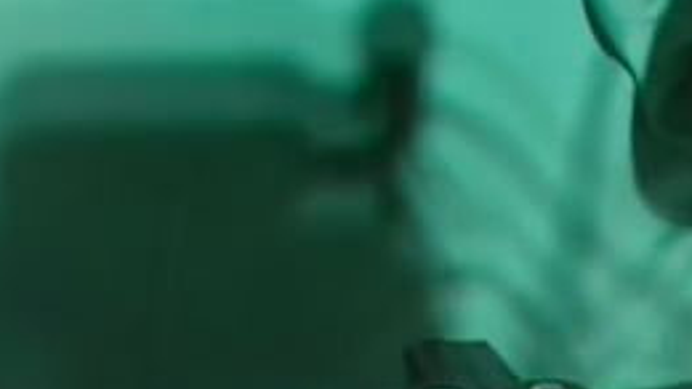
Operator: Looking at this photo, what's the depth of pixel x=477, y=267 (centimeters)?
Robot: 44.7 cm.
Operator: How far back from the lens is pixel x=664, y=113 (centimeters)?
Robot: 44.6 cm.
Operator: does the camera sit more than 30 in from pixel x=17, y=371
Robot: No.
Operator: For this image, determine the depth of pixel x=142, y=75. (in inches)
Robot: 15.8 in.
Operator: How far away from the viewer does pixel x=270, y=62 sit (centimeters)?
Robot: 40.9 cm.
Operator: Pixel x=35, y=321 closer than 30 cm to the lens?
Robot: No.
